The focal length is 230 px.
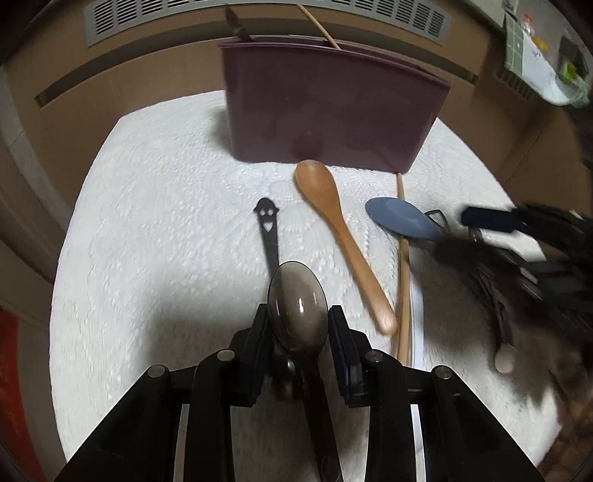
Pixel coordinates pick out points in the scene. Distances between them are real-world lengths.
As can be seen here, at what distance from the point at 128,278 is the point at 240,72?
15.8cm

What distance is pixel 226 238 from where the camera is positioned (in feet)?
0.497

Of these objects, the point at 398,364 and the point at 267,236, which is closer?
the point at 398,364

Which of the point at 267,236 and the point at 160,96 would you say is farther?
the point at 160,96

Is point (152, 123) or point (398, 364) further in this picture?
point (152, 123)

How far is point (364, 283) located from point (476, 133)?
2.115 ft

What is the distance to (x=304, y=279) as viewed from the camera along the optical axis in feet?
0.394

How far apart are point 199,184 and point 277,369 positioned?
0.150m

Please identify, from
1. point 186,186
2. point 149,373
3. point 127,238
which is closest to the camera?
point 149,373

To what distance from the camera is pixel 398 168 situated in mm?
206

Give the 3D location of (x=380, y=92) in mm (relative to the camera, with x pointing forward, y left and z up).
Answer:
(139, -61, 110)

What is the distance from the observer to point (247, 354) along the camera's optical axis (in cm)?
7.8

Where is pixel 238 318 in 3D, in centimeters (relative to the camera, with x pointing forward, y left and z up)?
(12.3, 3.3, -4.3)

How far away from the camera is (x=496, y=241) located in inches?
7.11

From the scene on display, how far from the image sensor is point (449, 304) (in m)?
0.139

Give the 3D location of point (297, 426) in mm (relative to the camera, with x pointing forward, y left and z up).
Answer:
(93, 0, -95)

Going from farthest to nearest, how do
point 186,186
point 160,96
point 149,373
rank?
point 160,96 → point 186,186 → point 149,373

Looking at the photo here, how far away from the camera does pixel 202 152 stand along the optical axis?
0.659 feet

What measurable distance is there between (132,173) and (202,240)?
0.392 ft

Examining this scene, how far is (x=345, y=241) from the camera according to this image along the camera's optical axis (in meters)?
0.153

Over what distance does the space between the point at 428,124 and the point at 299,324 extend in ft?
0.621

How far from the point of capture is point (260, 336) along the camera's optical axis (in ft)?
0.293

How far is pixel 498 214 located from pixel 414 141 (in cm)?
9.8
